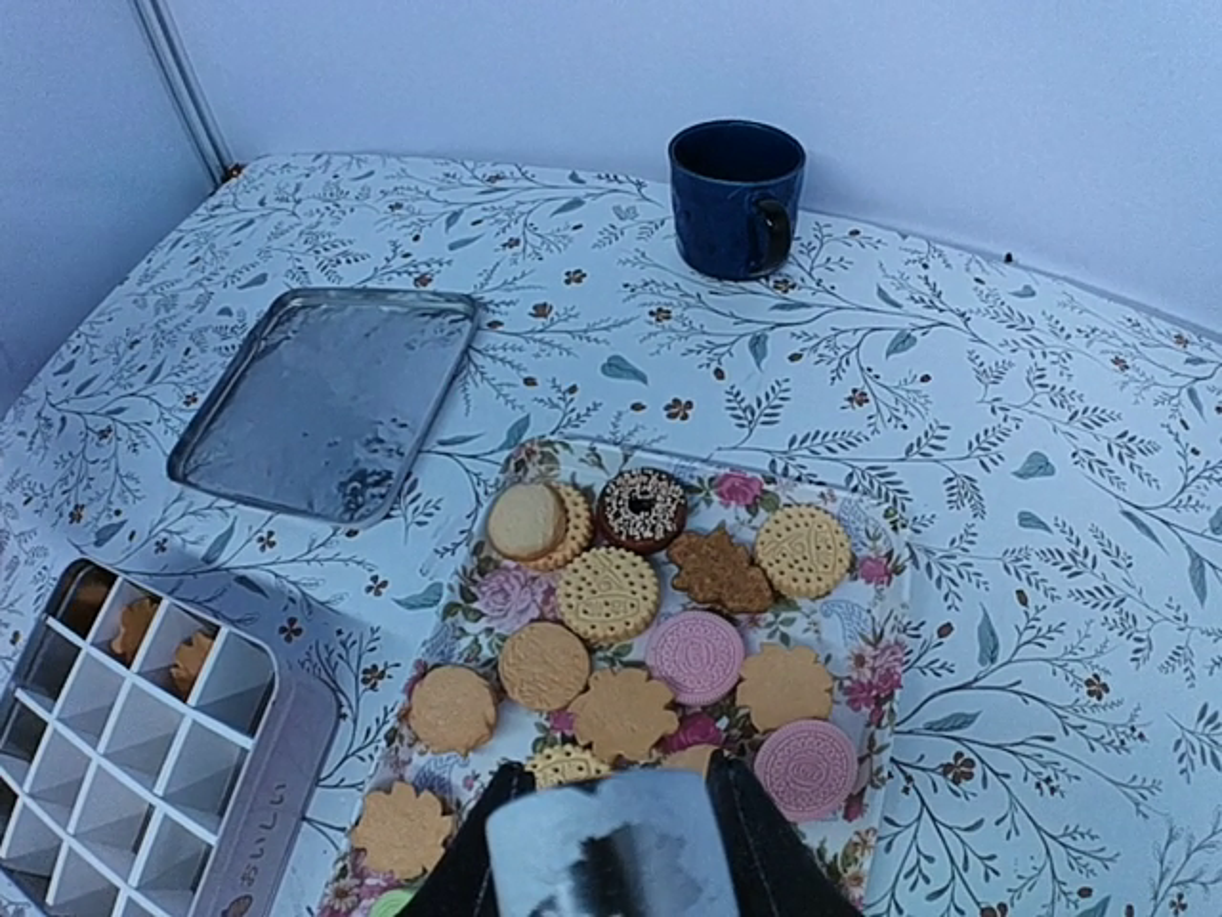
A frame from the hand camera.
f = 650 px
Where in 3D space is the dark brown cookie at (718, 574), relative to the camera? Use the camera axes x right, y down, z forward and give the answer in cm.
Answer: (4.9, 5.5, 29.4)
